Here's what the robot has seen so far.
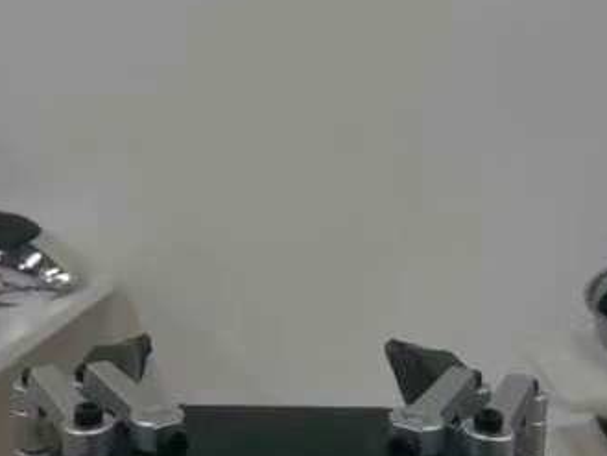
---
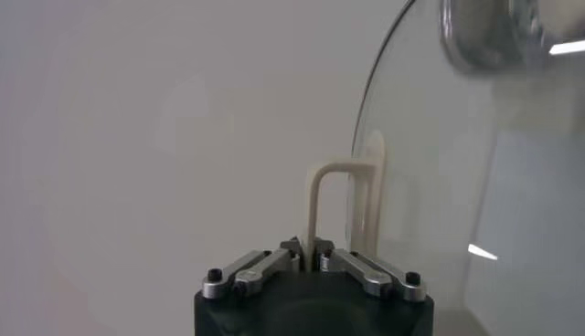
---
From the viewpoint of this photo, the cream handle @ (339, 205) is 0.598 m away.
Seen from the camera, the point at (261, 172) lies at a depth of 0.599 m.
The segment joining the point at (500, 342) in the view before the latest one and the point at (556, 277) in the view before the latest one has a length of 0.095 m.
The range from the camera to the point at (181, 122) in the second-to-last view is 0.731 m.
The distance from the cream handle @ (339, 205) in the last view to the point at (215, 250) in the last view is 0.276 m.
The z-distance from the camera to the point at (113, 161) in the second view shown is 0.629 m.
